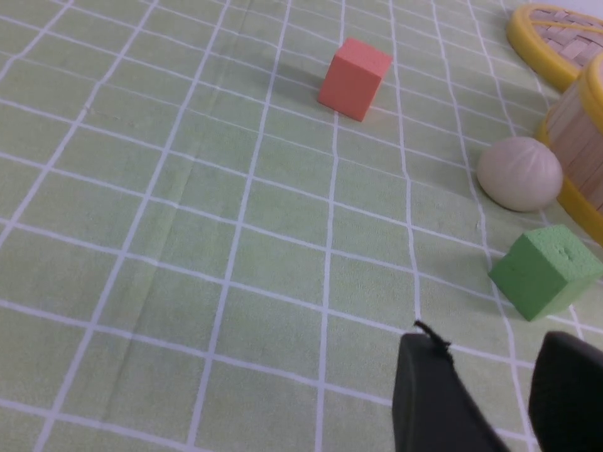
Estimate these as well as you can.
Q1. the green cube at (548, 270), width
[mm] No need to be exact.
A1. 50

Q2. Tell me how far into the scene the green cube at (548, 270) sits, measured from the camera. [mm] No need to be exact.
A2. 298

